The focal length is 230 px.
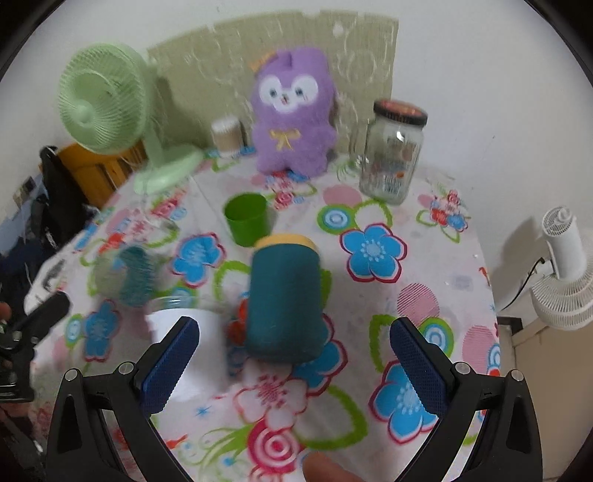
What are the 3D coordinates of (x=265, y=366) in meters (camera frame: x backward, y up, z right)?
(-0.190, -0.103, -0.027)

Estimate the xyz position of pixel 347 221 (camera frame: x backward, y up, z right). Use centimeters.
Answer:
(-29.5, 4.3, 7.0)

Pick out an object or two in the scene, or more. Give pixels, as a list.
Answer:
- white fan (559, 267)

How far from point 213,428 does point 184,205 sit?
321 mm

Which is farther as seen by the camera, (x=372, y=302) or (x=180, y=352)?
(x=372, y=302)

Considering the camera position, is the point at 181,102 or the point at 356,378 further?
the point at 181,102

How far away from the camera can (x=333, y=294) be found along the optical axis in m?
0.23

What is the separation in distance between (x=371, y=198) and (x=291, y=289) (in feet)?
0.70

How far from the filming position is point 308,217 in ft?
0.99

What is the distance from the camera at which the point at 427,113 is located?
0.30m

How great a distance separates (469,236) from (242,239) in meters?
0.33

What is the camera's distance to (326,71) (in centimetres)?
26.6

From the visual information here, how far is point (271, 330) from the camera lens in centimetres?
16.1

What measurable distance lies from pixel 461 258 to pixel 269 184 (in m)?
0.31

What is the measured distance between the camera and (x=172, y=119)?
16.19 inches

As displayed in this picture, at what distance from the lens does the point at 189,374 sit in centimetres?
14.3

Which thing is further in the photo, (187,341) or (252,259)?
(252,259)

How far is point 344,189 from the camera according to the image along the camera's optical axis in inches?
13.24
